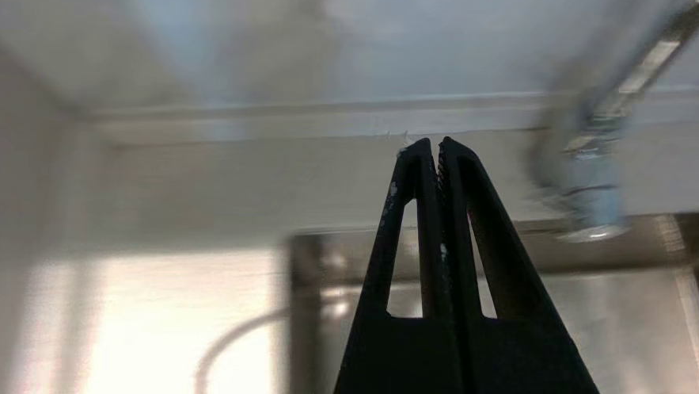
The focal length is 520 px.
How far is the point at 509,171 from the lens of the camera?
46.9cm

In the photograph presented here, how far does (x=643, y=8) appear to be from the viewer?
332 millimetres

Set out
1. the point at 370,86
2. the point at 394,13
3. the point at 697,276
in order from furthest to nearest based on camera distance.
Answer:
the point at 697,276
the point at 370,86
the point at 394,13

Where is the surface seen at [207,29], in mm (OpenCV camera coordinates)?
(-94, -111, 345)

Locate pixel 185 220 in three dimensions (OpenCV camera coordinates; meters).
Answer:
(-0.144, 0.020, 0.467)

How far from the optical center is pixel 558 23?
13.55 inches

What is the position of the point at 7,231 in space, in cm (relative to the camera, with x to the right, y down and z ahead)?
(-25.4, 2.6, 40.4)

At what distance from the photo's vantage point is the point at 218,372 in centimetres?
42.1

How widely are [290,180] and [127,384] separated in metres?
0.209

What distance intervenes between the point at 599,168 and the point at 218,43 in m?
0.295

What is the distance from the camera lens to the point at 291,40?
35.7 centimetres

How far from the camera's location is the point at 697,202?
46.1 centimetres

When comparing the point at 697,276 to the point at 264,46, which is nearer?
the point at 264,46

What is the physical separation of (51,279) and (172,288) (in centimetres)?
9.2

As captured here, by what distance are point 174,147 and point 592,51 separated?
37.3 cm

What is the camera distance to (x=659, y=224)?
1.599 feet

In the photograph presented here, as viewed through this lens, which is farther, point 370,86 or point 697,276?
point 697,276

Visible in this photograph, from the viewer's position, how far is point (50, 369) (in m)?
0.416

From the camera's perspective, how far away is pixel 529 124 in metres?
0.472

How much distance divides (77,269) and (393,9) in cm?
33.8

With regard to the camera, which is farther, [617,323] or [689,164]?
[617,323]

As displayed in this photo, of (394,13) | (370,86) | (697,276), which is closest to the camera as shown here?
(394,13)

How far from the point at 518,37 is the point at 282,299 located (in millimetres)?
283
